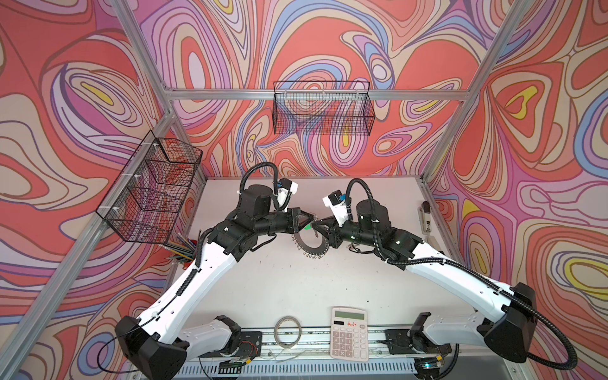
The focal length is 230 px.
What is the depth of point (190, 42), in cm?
80.6
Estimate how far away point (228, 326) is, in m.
0.639
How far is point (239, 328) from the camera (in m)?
0.669
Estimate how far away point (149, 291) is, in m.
0.829
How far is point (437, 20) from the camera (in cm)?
77.3
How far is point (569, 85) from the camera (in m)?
0.590
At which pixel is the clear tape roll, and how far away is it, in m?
(283, 345), 0.731 m
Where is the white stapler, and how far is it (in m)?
(425, 210), 1.057 m
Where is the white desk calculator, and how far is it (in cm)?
(349, 333), 75.0 cm
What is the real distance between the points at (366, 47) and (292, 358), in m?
1.080
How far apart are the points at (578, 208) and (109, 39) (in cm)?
134.6
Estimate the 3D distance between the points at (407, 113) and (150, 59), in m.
1.022
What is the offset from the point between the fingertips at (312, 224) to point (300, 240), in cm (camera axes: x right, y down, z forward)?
-4.0, 5.8, 5.3
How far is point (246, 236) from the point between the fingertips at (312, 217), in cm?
23.6
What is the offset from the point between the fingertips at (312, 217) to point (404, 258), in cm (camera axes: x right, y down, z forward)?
19.9, 8.0, -16.9
